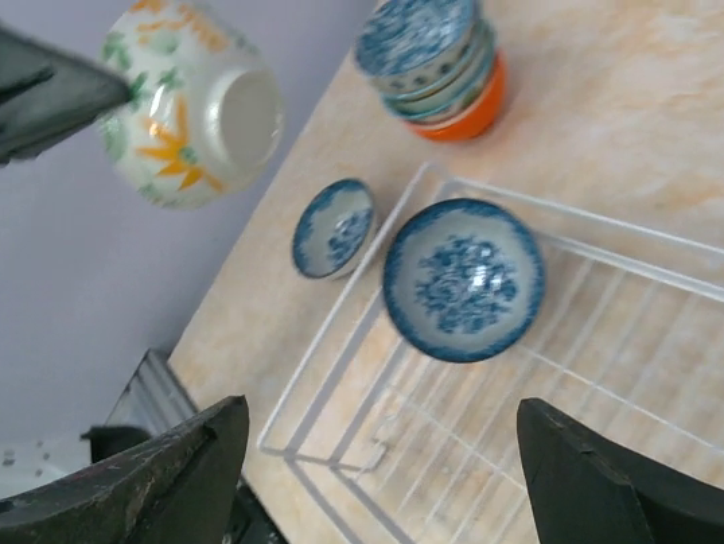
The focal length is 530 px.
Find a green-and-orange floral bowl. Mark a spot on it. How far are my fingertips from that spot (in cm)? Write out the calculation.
Where the fingertips would meet: at (383, 399), depth ≈ 14.9 cm
Green-and-orange floral bowl: at (198, 133), depth ≈ 27.6 cm
Forward = object depth - fingertip depth = 27.6 - 14.9 = 12.7 cm
Right of the fingertips ≈ -10.1 cm
Down from the fingertips ≈ -12.2 cm
Distance = sqrt(forward^2 + right^2 + down^2) = sqrt(12.7^2 + (-10.1)^2 + (-12.2)^2) = 20.3 cm
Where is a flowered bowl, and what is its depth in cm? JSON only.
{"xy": [413, 41], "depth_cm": 47.9}
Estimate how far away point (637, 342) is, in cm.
38.8
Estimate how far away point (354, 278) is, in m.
0.47
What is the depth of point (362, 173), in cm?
65.9
